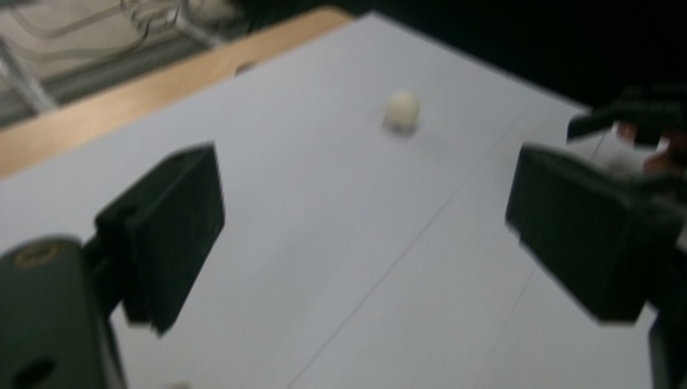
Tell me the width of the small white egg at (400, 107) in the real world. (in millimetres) approx. 37 mm
